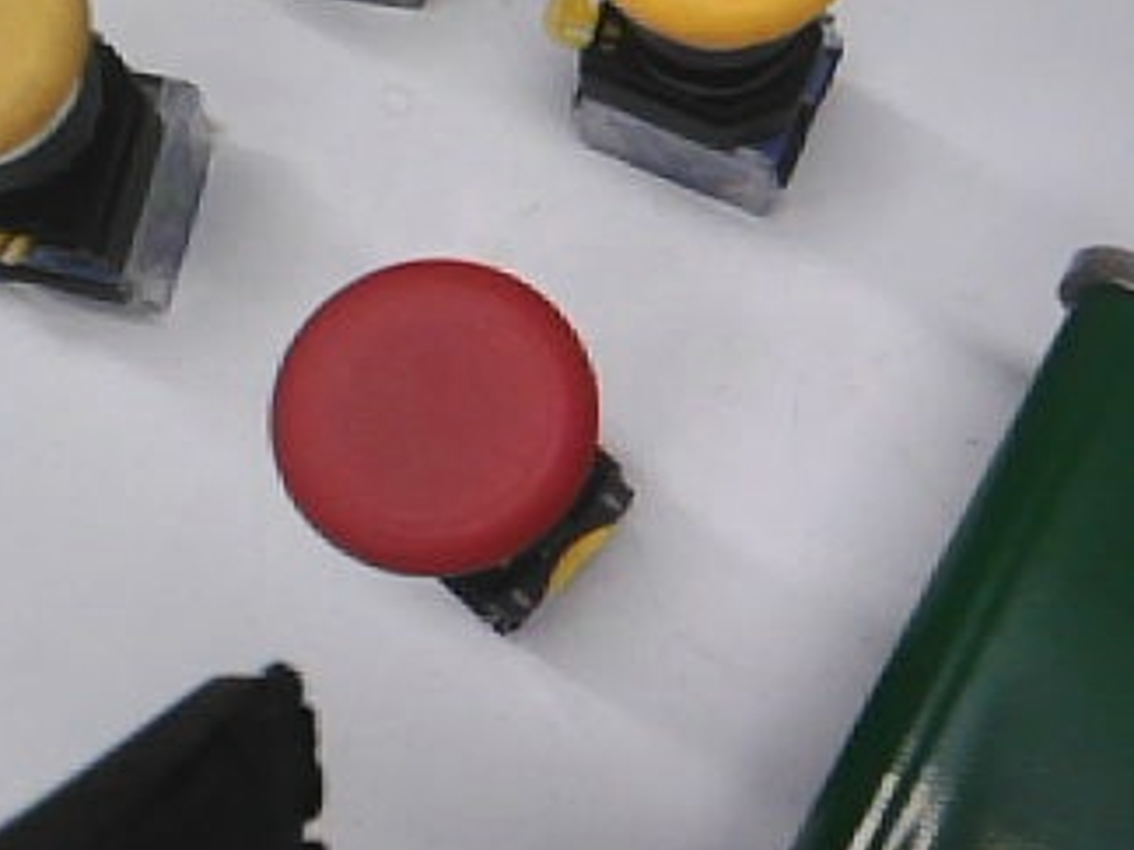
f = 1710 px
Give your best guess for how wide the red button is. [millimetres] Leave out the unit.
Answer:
37
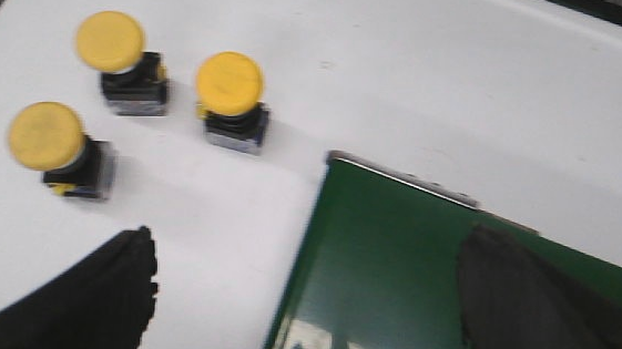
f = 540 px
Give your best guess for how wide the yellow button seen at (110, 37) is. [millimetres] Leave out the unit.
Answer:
36
